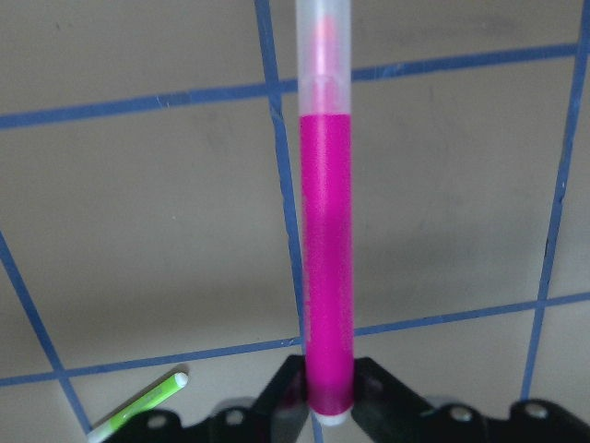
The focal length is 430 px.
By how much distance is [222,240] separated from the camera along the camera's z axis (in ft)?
1.21

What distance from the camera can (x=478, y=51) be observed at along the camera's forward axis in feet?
1.05

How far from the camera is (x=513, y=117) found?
0.34 metres

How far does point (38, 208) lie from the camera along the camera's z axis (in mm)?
342

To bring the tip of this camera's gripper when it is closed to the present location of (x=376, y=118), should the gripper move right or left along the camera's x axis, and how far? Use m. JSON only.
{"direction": "right", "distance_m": 0.050}

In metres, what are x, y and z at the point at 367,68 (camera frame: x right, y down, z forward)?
(0.052, -0.113, 0.318)

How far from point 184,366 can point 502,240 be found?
32.6cm

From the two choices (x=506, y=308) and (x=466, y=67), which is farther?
(x=506, y=308)

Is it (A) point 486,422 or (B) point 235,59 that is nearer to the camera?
(A) point 486,422

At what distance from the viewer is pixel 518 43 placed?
32.0 centimetres

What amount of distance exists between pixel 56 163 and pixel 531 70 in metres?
0.37

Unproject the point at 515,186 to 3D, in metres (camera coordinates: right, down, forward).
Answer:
(0.189, -0.030, 0.370)

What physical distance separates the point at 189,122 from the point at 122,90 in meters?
0.05

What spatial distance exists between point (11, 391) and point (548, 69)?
560 mm

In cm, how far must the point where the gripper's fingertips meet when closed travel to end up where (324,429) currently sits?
36.4

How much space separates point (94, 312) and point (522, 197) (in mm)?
394

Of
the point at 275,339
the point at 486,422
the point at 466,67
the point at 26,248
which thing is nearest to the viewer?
the point at 486,422

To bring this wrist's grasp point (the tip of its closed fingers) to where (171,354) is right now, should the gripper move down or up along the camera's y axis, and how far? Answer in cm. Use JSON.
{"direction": "down", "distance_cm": 7.2}

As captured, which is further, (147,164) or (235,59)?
(147,164)

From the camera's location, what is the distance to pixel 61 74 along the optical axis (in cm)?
30.2

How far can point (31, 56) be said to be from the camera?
0.29 m

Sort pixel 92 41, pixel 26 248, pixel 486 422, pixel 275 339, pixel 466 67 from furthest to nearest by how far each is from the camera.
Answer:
pixel 275 339
pixel 26 248
pixel 466 67
pixel 92 41
pixel 486 422

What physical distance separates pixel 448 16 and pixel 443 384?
1.194 ft

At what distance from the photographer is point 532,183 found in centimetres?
37.0

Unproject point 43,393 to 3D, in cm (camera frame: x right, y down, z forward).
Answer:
(-25.1, 17.0, 42.2)

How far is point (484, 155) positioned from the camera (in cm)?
35.5

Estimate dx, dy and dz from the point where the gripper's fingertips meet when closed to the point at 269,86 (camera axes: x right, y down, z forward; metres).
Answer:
(-0.032, -0.158, 0.157)
